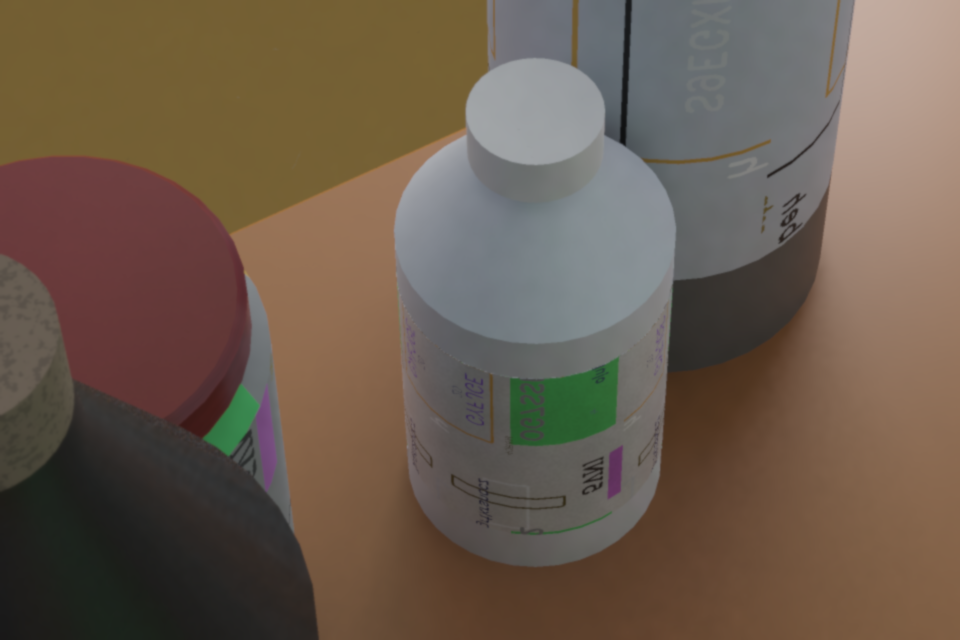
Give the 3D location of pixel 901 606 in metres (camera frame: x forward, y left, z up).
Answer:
(0.709, -0.103, -0.070)

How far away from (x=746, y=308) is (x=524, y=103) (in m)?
0.132

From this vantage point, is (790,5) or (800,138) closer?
(790,5)

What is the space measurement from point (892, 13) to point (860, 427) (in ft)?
0.468

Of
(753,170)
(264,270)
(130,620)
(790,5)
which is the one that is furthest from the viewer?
(264,270)

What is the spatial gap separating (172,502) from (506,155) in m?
0.220

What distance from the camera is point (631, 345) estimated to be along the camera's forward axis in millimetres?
656

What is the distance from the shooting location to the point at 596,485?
2.276 ft

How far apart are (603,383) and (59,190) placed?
134 mm

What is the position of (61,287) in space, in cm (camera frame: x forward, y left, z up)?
(59.3, 8.6, 0.7)

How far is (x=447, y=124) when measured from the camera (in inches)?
78.32

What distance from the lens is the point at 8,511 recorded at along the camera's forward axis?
385 mm

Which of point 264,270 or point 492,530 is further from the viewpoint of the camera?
point 264,270

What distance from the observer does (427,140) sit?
1.981 m

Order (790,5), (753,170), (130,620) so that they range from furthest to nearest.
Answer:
(753,170), (790,5), (130,620)

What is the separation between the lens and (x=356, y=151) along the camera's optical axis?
1.976 meters

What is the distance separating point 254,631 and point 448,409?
25.2 centimetres

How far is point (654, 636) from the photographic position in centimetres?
70.5

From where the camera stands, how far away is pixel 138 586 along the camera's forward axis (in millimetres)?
404

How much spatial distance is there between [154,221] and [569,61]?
0.374ft

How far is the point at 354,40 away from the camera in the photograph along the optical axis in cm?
203.5

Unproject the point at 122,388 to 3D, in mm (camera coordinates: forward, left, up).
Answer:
(578, 71, -14)

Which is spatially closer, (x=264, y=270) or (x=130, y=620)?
(x=130, y=620)
